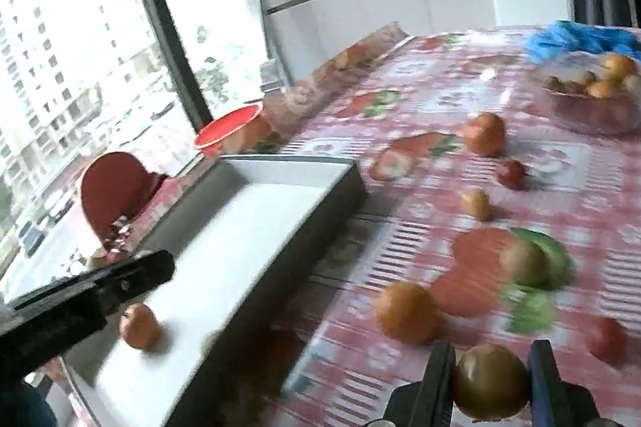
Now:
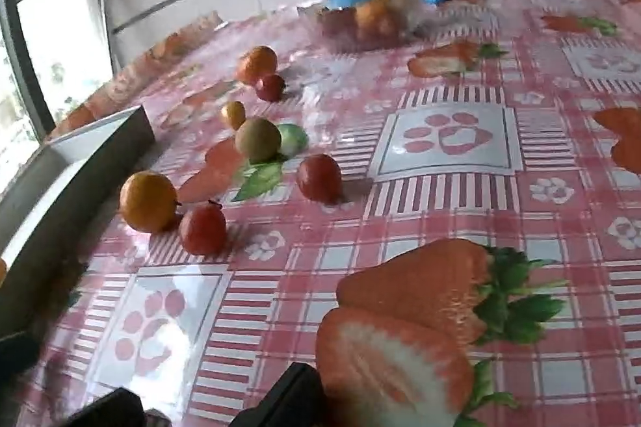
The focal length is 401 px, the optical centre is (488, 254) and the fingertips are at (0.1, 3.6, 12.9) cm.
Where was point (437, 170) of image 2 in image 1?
out of view
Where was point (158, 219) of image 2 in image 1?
[422, 334]
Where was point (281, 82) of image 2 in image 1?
[522, 169]
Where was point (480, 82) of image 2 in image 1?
out of view
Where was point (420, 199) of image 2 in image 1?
out of view
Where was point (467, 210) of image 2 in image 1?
out of view
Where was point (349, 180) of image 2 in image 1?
[626, 336]
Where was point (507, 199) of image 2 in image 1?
out of view
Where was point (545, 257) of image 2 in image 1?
out of view
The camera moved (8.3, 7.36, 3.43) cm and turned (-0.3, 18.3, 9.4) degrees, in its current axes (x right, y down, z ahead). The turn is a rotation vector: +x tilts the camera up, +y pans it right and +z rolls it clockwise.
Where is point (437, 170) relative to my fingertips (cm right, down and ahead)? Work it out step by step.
In image 1: out of view, so can't triangulate
Estimated depth ≈ 18.8 cm
Right of the camera = (x − centre x) × depth / focal length = (437 − 488) × 18.8 / 401 = -2.4 cm
Down from the camera = (y − centre y) × depth / focal length = (170 − 254) × 18.8 / 401 = -3.9 cm
Offset = (right, down, depth) − fingertips = (-2.4, -3.9, 18.8) − (0.1, 3.6, 12.9) = (-2.5, -7.5, 5.9) cm
Would closing now pinch that exact spot? no
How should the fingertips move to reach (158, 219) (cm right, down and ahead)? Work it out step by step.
In image 1: (422, 334)
Lens distortion: too large to triangulate
Estimated depth ≈ 16.0 cm
Right of the camera ≈ -17.8 cm
Down from the camera ≈ -1.9 cm
Offset = (right, down, depth) − fingertips = (-17.8, -1.9, 16.0) − (0.1, 3.6, 12.9) = (-17.9, -5.5, 3.1) cm
Would closing now pinch that exact spot? no
